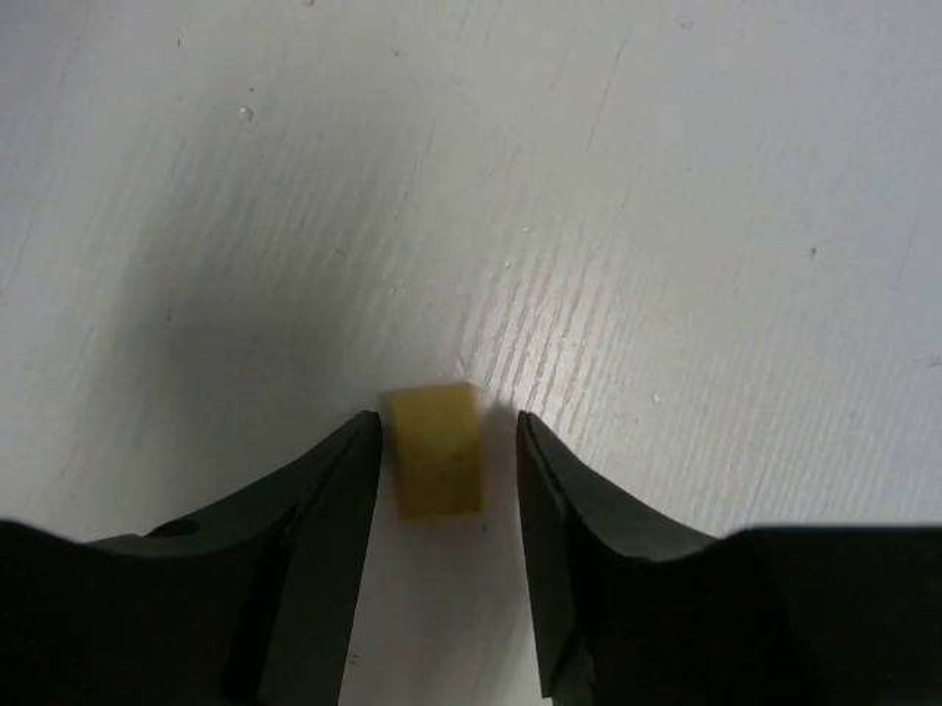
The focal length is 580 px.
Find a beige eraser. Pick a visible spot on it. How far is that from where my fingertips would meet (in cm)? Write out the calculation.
Where the fingertips would meet: pixel (447, 426), depth: about 14.9 cm
Beige eraser: pixel (436, 433), depth: about 14.4 cm
Forward = object depth - fingertip depth = 14.4 - 14.9 = -0.5 cm
Right of the fingertips: about -0.2 cm
Down from the fingertips: about 0.1 cm
Distance = sqrt(forward^2 + right^2 + down^2) = sqrt((-0.5)^2 + (-0.2)^2 + 0.1^2) = 0.5 cm
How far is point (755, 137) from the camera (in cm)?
16.3
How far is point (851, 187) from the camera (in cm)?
16.7
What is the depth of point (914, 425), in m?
0.170
